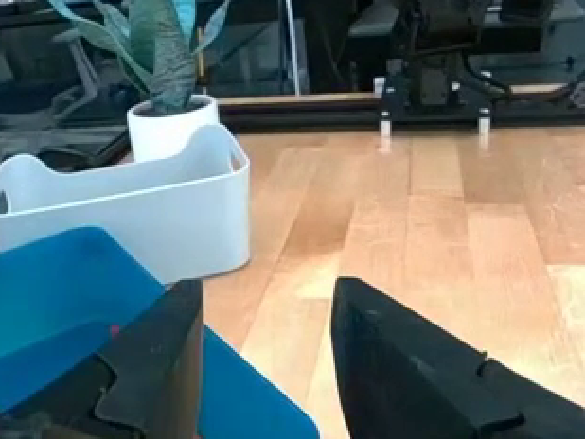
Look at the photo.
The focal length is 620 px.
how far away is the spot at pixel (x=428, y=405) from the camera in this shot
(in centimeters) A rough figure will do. About 7 cm.
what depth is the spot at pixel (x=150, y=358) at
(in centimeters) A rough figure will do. About 7 cm.
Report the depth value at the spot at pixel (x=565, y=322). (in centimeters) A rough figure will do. About 39 cm.
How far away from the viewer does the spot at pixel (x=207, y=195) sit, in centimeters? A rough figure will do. About 43 cm.
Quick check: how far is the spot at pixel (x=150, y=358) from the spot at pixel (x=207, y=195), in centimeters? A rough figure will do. About 36 cm.
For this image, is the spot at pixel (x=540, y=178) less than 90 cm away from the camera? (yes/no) Yes.
